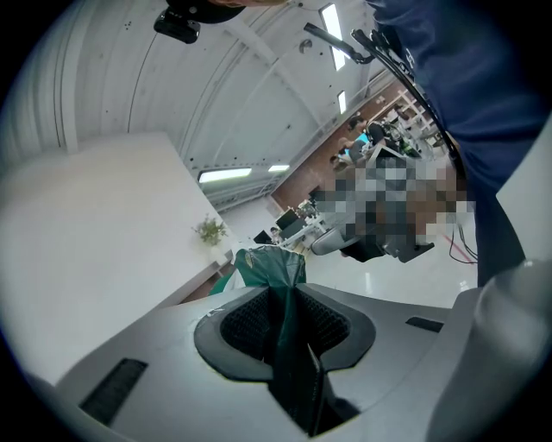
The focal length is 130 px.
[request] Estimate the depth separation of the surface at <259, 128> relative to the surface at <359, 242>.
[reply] Approximately 2049 mm.
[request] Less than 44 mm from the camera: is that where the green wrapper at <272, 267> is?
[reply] no
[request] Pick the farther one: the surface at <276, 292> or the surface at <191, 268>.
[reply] My answer is the surface at <191, 268>.
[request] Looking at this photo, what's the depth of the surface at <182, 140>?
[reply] 1331 mm.
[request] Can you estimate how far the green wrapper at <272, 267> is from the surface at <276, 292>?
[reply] I'd say 21 mm.
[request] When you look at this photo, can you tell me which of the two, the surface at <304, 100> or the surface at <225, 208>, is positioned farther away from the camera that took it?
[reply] That's the surface at <225, 208>.
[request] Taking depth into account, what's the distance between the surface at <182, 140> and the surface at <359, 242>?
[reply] Around 2131 mm, point to point.
